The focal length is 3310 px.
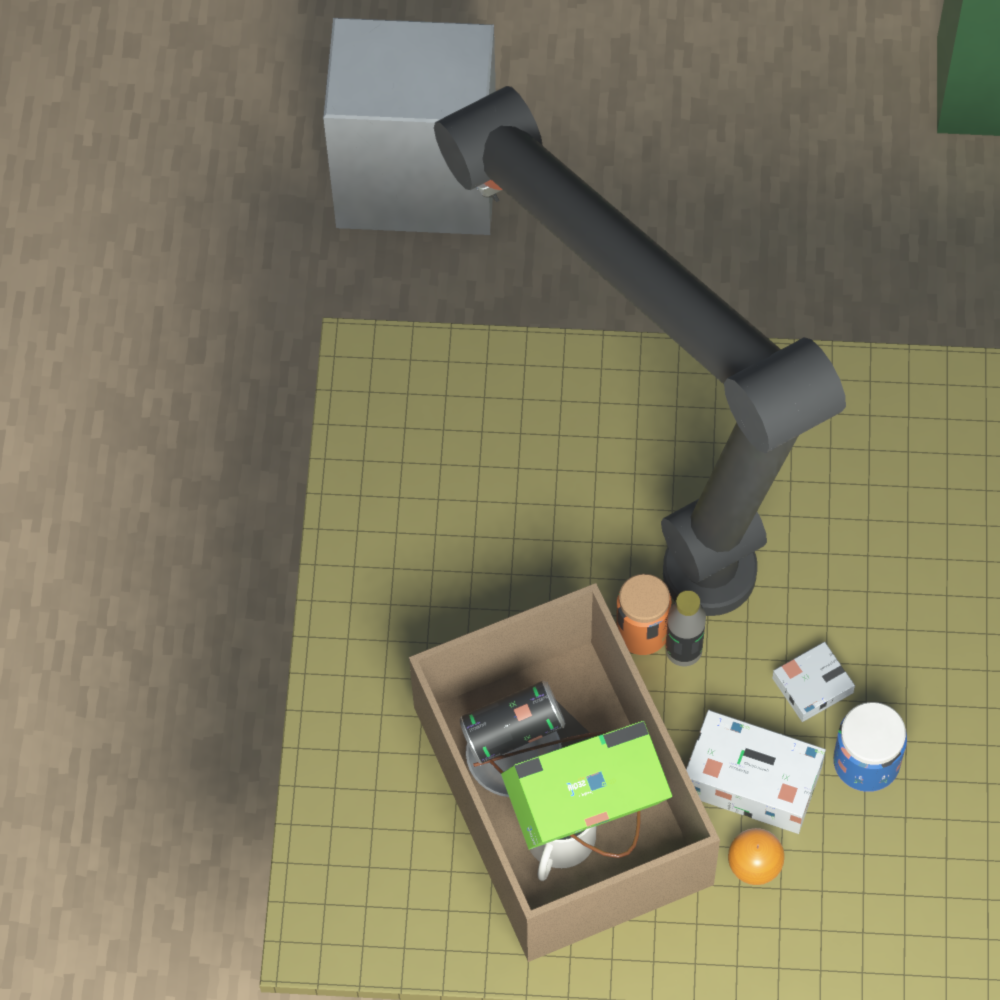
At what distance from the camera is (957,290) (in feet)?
18.028

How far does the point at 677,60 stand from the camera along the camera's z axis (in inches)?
224.32

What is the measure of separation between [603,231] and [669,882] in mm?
834

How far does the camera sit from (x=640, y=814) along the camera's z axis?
13.743 ft

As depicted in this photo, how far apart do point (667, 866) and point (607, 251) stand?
2.532 ft

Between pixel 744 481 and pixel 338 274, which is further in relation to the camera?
pixel 338 274

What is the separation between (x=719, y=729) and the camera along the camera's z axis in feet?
14.032

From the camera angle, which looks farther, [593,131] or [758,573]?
[593,131]

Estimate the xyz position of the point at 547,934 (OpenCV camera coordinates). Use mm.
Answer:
(59, 544, 4147)

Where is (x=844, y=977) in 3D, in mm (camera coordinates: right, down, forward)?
(437, 605, 4200)

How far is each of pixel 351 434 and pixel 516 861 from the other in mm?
659

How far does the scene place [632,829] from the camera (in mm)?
4287

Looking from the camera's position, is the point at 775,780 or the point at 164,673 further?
the point at 164,673

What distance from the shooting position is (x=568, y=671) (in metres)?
4.384

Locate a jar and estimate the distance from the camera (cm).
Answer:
(870, 747), 422.0 cm

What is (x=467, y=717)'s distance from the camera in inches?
165.59

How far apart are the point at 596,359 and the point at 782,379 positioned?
2.877 ft

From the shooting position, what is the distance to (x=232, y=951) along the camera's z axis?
5018 millimetres
